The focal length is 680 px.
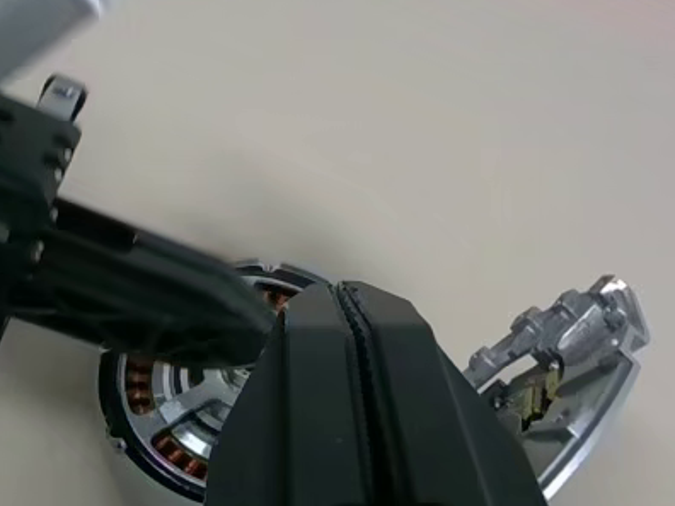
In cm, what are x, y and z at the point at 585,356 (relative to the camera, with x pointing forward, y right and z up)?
(16.1, 5.6, -2.3)

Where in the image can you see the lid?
[570, 384]

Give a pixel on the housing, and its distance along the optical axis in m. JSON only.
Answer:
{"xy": [162, 426], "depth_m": 0.188}

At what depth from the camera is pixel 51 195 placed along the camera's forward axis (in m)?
0.15

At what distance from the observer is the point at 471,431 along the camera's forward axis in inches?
2.70

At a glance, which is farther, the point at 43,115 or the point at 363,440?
the point at 43,115

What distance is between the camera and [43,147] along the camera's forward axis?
160mm

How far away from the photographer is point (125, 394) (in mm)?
192

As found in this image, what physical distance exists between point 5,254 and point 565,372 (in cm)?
13.0

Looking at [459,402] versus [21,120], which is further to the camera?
[21,120]

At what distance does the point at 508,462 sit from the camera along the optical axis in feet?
0.22

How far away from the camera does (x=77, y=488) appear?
20.5cm

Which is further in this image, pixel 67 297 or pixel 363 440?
pixel 67 297

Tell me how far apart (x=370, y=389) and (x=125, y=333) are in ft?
0.36

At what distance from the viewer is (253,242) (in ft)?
0.89

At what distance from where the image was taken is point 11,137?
15.4 centimetres

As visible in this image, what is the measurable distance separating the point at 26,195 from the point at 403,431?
4.41 inches

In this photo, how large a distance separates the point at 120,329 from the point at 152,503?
0.07 m

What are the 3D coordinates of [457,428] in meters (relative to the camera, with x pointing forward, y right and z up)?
(0.068, 0.011, -0.017)
